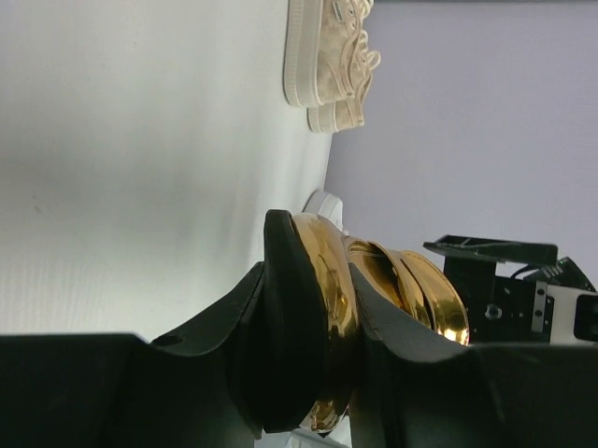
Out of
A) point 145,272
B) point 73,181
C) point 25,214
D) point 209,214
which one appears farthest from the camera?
point 209,214

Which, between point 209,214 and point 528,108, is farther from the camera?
point 528,108

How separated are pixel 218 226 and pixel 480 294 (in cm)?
27.9

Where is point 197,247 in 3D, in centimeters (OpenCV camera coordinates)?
(-10.7, 2.3, 36.7)

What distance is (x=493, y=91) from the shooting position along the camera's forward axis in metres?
0.732

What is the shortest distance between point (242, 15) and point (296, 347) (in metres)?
0.367

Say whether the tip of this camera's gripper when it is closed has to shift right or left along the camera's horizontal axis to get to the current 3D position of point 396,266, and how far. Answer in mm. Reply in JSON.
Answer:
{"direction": "right", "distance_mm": 47}

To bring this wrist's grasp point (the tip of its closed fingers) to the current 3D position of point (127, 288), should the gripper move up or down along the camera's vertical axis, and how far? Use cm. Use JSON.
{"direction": "down", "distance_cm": 3.1}

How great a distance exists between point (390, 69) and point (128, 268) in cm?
71.1

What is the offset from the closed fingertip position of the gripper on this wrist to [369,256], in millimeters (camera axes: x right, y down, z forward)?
(33, -3, 37)

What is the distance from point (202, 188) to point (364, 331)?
0.295m

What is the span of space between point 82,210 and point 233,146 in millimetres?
192

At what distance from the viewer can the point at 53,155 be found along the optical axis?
0.682ft

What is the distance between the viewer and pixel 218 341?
74mm

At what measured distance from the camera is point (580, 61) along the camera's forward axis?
2.248 ft

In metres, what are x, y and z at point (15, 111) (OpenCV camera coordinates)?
(-0.148, -0.058, 0.185)

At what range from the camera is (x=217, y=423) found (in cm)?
7.1

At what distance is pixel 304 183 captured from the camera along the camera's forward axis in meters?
0.651

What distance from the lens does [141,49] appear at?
253mm

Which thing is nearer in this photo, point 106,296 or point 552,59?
point 106,296

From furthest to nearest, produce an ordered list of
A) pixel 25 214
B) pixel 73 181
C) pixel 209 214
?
pixel 209 214
pixel 73 181
pixel 25 214

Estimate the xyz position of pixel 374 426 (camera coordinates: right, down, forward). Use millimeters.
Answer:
(16, 47, 84)

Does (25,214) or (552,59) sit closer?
(25,214)

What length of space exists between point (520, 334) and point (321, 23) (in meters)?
0.422

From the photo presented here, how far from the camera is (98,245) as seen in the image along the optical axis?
250mm

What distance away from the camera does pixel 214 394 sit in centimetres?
6.7

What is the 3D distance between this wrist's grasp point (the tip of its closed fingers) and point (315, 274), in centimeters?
3.8
